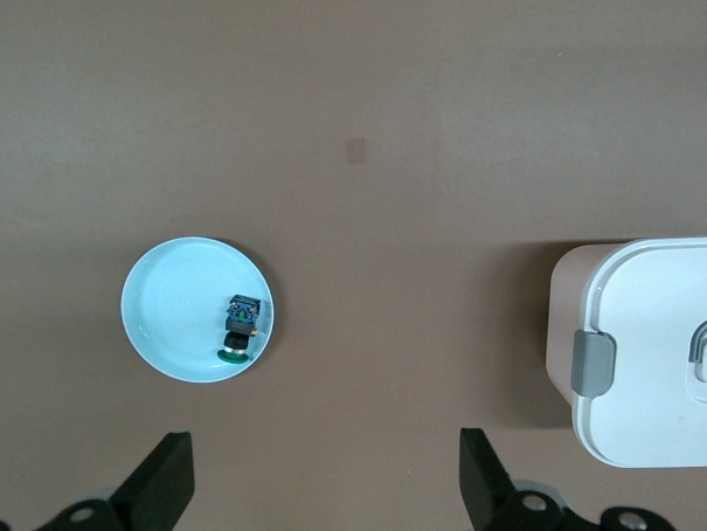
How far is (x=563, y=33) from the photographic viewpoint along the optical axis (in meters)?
0.518

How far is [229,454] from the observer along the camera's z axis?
60.3cm

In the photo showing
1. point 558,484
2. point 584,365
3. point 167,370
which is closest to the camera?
point 584,365

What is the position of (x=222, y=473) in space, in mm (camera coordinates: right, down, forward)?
(-176, 280, 608)

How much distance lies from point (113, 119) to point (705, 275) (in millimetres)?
640

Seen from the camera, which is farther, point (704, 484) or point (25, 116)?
point (704, 484)

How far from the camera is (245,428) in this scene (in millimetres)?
597

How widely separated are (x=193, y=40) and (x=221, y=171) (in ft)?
0.486

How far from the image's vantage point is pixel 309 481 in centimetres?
61.3

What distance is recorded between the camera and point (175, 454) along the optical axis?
5.34 inches

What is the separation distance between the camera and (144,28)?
510 mm

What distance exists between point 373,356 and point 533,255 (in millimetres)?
238

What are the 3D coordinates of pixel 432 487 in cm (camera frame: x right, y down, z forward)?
(10.9, 30.5, 61.8)

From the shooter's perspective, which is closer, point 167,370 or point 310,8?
point 310,8

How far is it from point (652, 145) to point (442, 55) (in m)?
0.279

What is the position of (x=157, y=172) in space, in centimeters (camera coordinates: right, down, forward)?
(-23.3, -11.0, 53.8)

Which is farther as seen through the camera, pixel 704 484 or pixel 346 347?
pixel 704 484

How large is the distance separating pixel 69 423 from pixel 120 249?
24.7cm

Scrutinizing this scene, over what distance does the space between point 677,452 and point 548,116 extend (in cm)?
38.6

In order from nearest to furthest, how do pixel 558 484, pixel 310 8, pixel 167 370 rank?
pixel 310 8 → pixel 167 370 → pixel 558 484

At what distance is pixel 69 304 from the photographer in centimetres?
56.3

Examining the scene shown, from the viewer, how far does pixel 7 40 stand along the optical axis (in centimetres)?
51.0

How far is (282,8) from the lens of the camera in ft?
1.668
